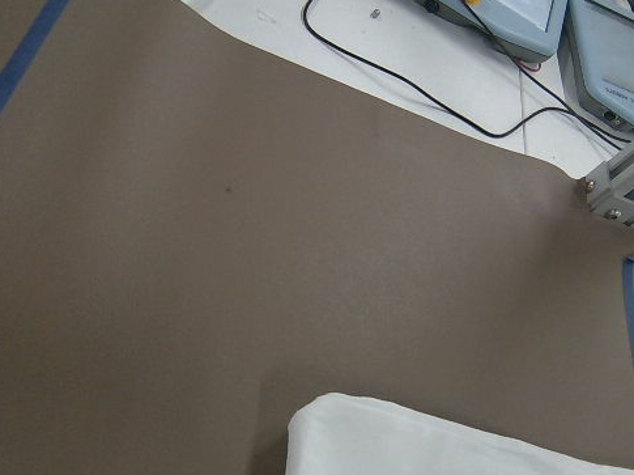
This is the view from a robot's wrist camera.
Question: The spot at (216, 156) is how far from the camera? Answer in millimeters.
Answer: 339 millimeters from the camera.

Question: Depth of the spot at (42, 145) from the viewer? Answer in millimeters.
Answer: The camera is 303 millimeters from the spot at (42, 145).

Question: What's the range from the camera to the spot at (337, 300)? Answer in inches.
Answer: That's 12.6 inches.

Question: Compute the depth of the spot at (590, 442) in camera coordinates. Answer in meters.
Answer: Approximately 0.331 meters.

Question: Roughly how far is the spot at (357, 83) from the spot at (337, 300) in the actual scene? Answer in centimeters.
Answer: About 32.0 centimeters apart.

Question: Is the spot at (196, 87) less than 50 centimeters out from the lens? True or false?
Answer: True.

